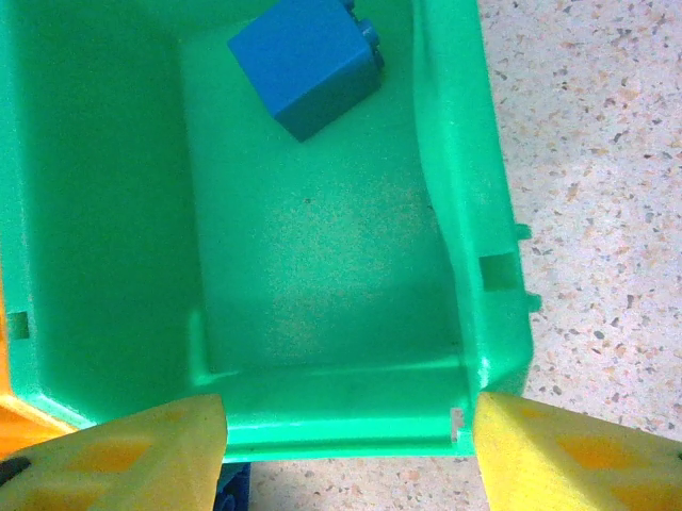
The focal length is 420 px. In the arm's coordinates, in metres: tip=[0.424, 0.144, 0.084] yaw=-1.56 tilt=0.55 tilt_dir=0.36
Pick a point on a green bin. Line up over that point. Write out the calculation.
Green bin: at (327, 282)
Spot straight below the gripper: (370, 381)
Offset right in the image ≈ -0.022 m
Offset up in the image ≈ 0.030 m
Image right, in the arm's axes = (cos(yaw), sin(yaw)) = (cos(-1.56), sin(-1.56)) = (0.011, -1.000)
Image up, in the arm's axes = (-sin(yaw), cos(yaw)) = (1.000, 0.011)
Move = offset right · image right + offset up · image up = -0.022 · (0.011, -1.000) + 0.030 · (1.000, 0.011) = (0.030, 0.022) m
Target = tip + move = (0.424, 0.144) + (0.030, 0.022) = (0.454, 0.166) m
Distance to move = √(0.030² + 0.022²) = 0.037 m
Lined up before the move (within 0.02 m)? 0.037 ≥ 0.02, so no
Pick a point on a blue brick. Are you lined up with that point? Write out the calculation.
Blue brick: at (311, 61)
Spot straight below the gripper: (370, 381)
Offset right in the image ≈ -0.018 m
Offset up in the image ≈ 0.101 m
Image right, in the arm's axes = (cos(yaw), sin(yaw)) = (cos(-1.56), sin(-1.56)) = (0.011, -1.000)
Image up, in the arm's axes = (-sin(yaw), cos(yaw)) = (1.000, 0.011)
Move = offset right · image right + offset up · image up = -0.018 · (0.011, -1.000) + 0.101 · (1.000, 0.011) = (0.101, 0.019) m
Target = tip + move = (0.424, 0.144) + (0.101, 0.019) = (0.525, 0.163) m
Distance to move = √(0.101² + 0.019²) = 0.103 m
Lined up (within 0.02 m)? 0.103 ≥ 0.02, so no
